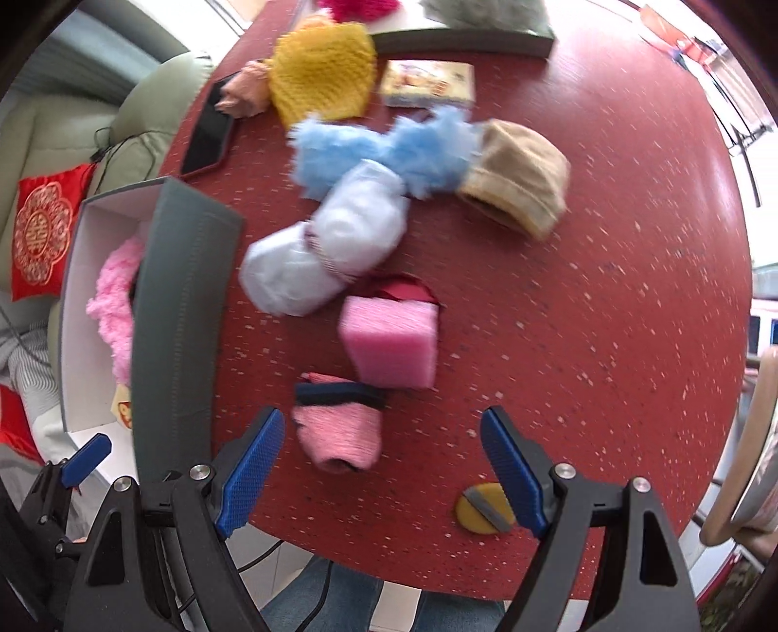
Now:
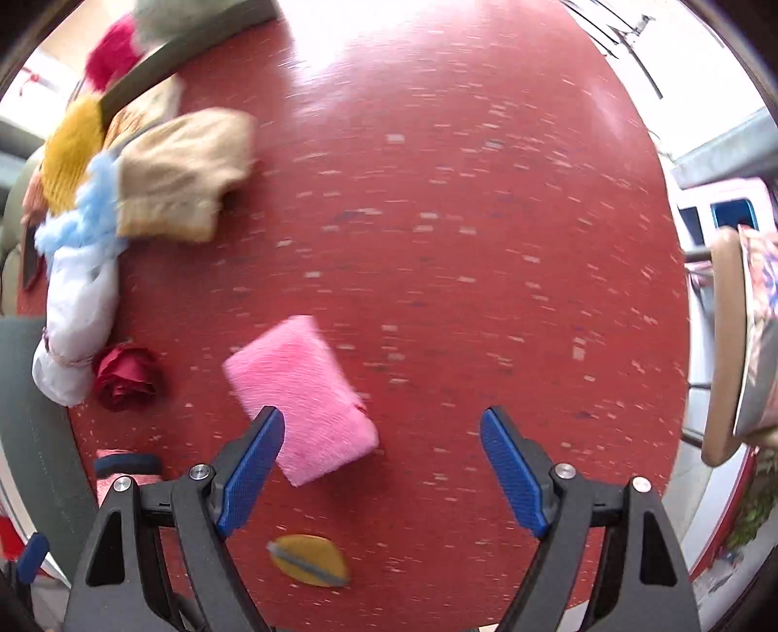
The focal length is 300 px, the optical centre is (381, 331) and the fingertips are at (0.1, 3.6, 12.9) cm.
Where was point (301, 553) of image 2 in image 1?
[490, 497]
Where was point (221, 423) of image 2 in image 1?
[481, 379]
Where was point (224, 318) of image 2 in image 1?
[517, 297]
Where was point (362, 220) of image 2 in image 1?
[617, 273]
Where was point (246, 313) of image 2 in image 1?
[535, 302]
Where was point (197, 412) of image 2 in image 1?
[461, 364]
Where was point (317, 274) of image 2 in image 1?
[589, 297]
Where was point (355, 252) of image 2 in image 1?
[611, 291]
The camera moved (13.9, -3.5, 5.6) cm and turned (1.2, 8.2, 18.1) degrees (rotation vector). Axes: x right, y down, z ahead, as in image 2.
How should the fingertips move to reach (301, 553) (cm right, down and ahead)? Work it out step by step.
Same point in image 1: (490, 497)
Lens distortion: too large to triangulate
Depth by eye: about 14.6 cm
Right of the camera: about -5.0 cm
Down from the camera: about 14.0 cm
Offset = (right, down, depth) - fingertips = (-5.0, 14.0, 14.6) - (0.1, 3.6, 12.9) = (-5.1, 10.4, 1.7) cm
Between the fingers? no
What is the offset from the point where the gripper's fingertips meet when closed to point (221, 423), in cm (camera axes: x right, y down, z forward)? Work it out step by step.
Same point in image 1: (481, 379)
Lens distortion: too large to triangulate
Depth by eye: about 14.7 cm
Right of the camera: about -9.1 cm
Down from the camera: about 5.2 cm
Offset = (right, down, depth) - fingertips = (-9.1, 5.2, 14.7) - (0.1, 3.6, 12.9) = (-9.2, 1.6, 1.8) cm
Between the fingers? no
